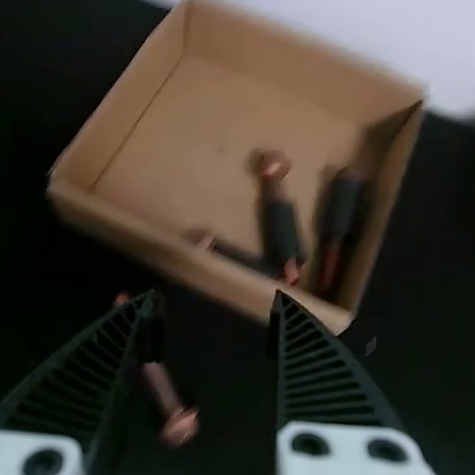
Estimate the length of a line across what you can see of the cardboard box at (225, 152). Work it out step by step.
True size ≈ 15.9 cm
Edges: (104, 99), (385, 223)
Size in the image = √((385 - 104)² + (223 - 99)²) = 307 px
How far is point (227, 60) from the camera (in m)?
0.288
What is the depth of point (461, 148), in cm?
28.6
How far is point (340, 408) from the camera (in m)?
0.085
